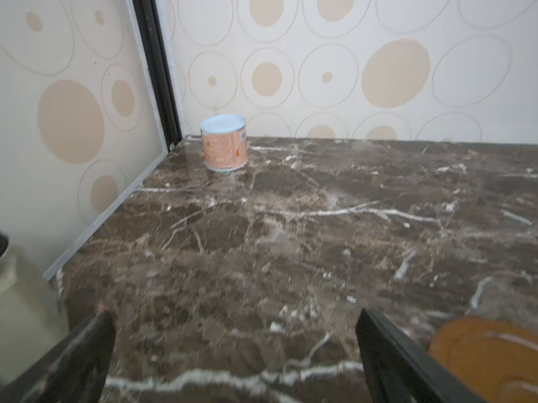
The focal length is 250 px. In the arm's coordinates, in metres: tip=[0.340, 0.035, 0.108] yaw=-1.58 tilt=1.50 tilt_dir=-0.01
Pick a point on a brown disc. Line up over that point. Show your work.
Brown disc: pixel (505, 359)
Spot straight below the gripper: below the image
Gap right in the image ≈ 0.170 m
Gap up in the image ≈ 0.027 m
Image right, in the arm's axes = (cos(yaw), sin(yaw)) = (cos(-1.58), sin(-1.58)) = (-0.009, -1.000)
Image up, in the arm's axes = (-sin(yaw), cos(yaw)) = (1.000, -0.009)
Move = gap right × image right + gap up × image up = 0.170 × (-0.009, -1.000) + 0.027 × (1.000, -0.009) = (0.025, -0.170) m
Target = tip + move = (0.340, 0.035) + (0.025, -0.170) = (0.365, -0.135) m
Distance to move = √(0.025² + (-0.170)²) = 0.172 m
Lined up already (within 0.02 m)? 0.172 ≥ 0.02, so no
